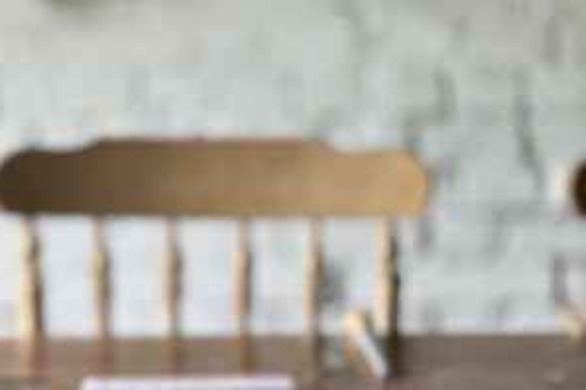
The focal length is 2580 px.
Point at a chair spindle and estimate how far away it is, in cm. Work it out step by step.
Location: (28, 282)
Opposite edges: (28, 217), (28, 337)
Size in the image = 337 - 217 = 120 px
True size ≈ 12.4 cm
Depth = focal length * true size / size in the image = 2580 * 12.4 / 120 = 266.6 cm
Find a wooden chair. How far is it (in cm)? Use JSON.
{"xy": [209, 194], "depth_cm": 266.5}
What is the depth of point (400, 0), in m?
3.286
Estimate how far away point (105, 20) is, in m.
3.289
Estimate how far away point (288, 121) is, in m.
3.338
